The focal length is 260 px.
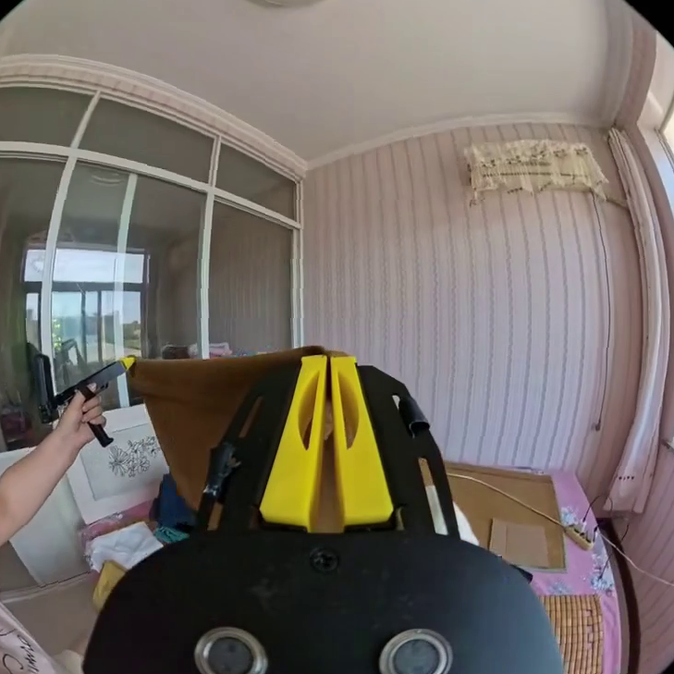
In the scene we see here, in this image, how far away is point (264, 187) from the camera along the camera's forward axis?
2.06 metres

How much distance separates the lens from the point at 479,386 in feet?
5.31

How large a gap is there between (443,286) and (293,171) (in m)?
1.77

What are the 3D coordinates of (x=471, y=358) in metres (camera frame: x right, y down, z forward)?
(0.920, 0.133, 1.648)

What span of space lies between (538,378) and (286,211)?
2.46m

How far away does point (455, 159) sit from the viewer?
1.62 m

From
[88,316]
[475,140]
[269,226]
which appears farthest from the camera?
[269,226]

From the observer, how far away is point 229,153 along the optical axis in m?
1.72

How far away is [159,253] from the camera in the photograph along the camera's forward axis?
4.643 ft

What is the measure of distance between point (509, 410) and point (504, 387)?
0.518ft

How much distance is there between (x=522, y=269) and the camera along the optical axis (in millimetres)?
1449

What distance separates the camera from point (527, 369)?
56.91 inches

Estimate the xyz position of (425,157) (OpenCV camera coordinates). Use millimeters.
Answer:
(712, -1411, 1736)

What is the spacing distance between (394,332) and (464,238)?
2.810 feet

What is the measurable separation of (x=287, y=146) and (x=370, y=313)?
173.2cm

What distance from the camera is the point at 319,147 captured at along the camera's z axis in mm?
2073

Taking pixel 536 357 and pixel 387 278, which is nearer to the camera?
pixel 536 357

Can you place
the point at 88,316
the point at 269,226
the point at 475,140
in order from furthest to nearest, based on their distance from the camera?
the point at 269,226, the point at 475,140, the point at 88,316

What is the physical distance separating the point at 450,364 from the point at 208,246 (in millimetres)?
1909

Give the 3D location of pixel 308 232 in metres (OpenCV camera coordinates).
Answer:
(-0.260, -0.989, 2.363)

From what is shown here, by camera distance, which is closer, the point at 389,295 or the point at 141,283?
the point at 141,283

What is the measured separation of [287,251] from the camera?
7.696 ft

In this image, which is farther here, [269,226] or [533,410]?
[269,226]
